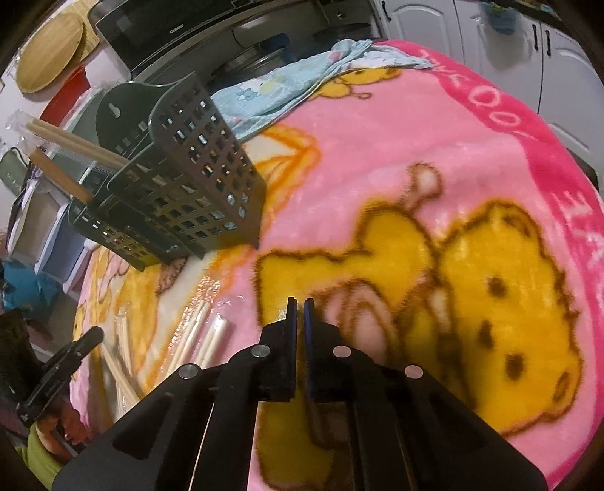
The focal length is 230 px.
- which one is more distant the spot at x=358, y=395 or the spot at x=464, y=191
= spot at x=464, y=191
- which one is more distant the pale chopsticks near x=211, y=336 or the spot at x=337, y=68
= spot at x=337, y=68
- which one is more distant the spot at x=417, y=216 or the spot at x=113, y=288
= spot at x=113, y=288
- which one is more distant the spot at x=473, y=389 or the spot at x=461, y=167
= spot at x=461, y=167
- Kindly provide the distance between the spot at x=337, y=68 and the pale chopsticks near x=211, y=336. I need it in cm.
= 38.7
